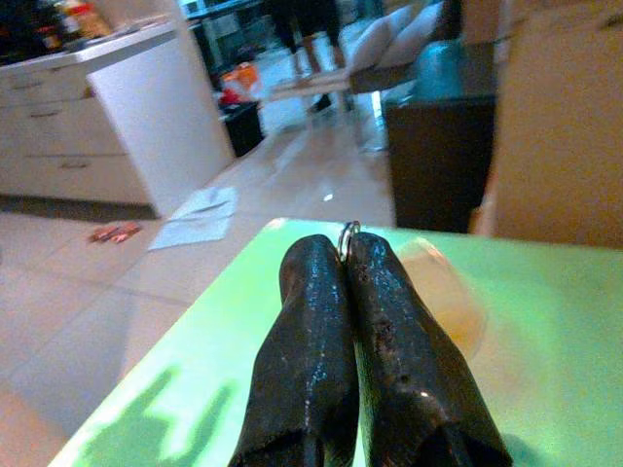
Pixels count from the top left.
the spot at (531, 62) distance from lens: 35.8 centimeters
